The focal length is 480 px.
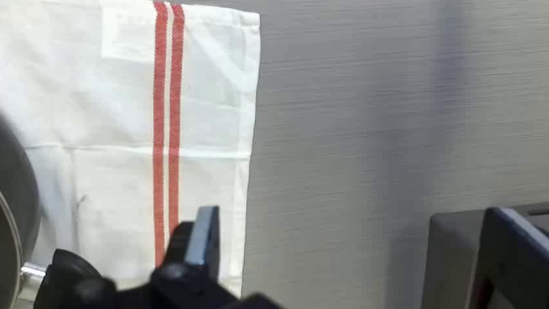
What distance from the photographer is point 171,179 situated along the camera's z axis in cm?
45.4

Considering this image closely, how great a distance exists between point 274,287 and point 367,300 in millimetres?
114

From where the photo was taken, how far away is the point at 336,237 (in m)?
0.509

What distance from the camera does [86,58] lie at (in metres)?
0.403

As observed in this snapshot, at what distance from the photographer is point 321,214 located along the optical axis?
0.497m

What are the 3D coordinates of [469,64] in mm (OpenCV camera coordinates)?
(186, -86, 466)

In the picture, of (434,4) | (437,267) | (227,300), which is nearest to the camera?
(227,300)

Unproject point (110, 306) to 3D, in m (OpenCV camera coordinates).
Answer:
(-0.035, 0.032, 0.100)

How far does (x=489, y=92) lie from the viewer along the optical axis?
481 mm

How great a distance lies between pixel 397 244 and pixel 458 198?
3.24 inches

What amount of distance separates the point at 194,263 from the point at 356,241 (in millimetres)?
416

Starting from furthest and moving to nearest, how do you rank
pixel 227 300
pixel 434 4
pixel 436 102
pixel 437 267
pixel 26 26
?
pixel 437 267 → pixel 436 102 → pixel 434 4 → pixel 26 26 → pixel 227 300

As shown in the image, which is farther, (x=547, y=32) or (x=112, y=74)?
(x=547, y=32)

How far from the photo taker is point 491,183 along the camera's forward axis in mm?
521

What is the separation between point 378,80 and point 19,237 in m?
0.332

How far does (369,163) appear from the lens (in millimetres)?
485

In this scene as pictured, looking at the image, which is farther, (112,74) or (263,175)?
(263,175)

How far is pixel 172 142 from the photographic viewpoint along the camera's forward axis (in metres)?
0.442

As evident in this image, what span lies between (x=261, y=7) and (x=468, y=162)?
0.268m

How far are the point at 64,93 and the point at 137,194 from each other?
0.371 ft

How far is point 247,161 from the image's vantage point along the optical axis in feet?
1.510

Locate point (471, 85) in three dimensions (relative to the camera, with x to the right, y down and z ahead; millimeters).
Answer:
(191, -67, 474)

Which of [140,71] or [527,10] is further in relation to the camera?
[527,10]
